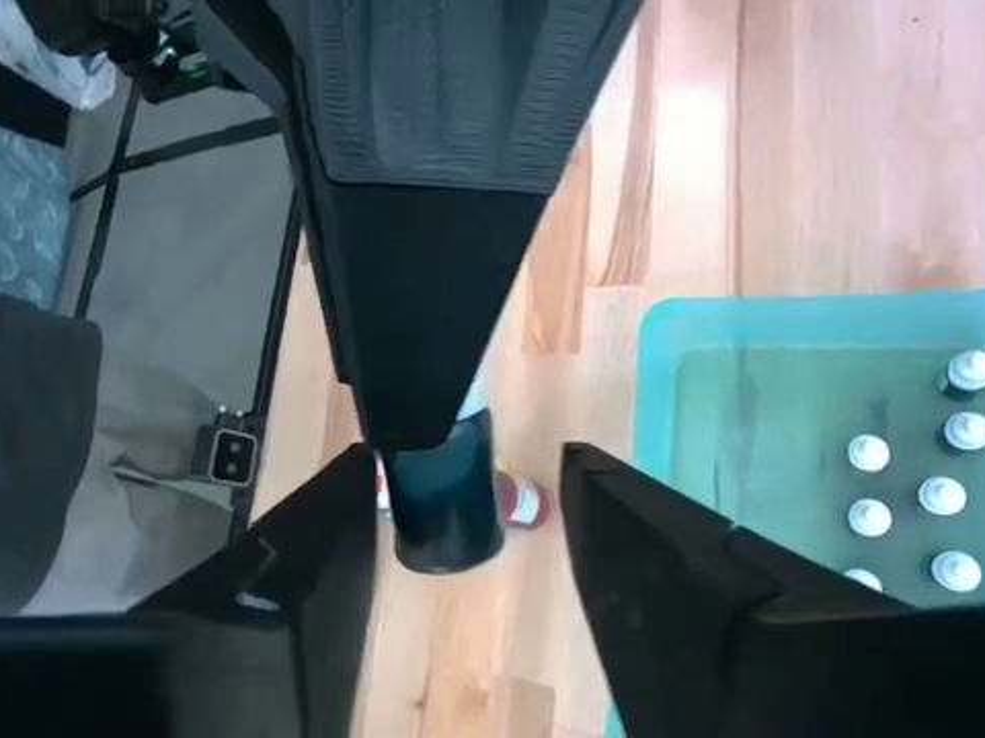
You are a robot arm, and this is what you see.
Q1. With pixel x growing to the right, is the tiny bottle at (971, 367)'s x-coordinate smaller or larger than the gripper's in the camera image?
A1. Larger.

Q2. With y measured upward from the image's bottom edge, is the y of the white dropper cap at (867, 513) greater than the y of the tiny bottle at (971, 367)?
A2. No.

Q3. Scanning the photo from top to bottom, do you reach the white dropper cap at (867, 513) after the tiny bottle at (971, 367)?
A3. Yes.

